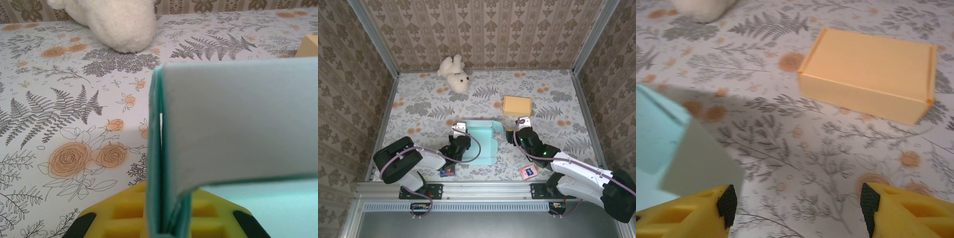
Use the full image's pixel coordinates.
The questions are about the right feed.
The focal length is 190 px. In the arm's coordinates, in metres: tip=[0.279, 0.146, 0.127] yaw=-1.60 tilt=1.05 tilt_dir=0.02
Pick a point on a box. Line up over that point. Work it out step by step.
Box: pixel (656, 129)
Going straight down, the gripper lands at: (809, 222)
Error right in the picture ≈ -0.099 m
Error up in the picture ≈ 0.047 m
Picture right, in the arm's axes = (cos(yaw), sin(yaw)) = (cos(-1.60), sin(-1.60)) = (-0.029, -1.000)
Picture up, in the arm's axes = (-sin(yaw), cos(yaw)) = (1.000, -0.029)
Move = error right * picture right + error up * picture up = -0.099 * (-0.029, -1.000) + 0.047 * (1.000, -0.029) = (0.050, 0.098) m
Target = tip + move = (0.279, 0.146) + (0.050, 0.098) = (0.329, 0.244) m
Length of the move = sqrt(0.050^2 + 0.098^2) = 0.110 m
Lined up before the move (within 0.02 m)? 0.110 >= 0.02, so no
